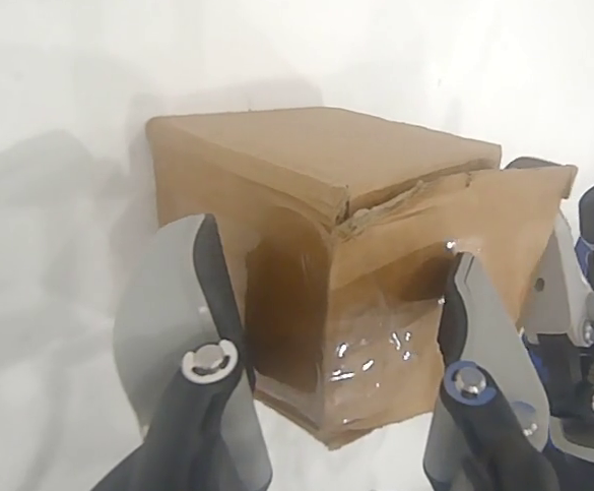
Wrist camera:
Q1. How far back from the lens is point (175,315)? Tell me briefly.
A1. About 4 inches.

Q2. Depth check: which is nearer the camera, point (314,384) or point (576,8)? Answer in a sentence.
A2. Point (314,384) is nearer.

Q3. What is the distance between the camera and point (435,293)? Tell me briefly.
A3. Roughly 5 inches from the viewpoint.

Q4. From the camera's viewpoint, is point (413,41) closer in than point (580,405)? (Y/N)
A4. N

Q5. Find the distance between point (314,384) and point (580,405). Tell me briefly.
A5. approx 4 inches

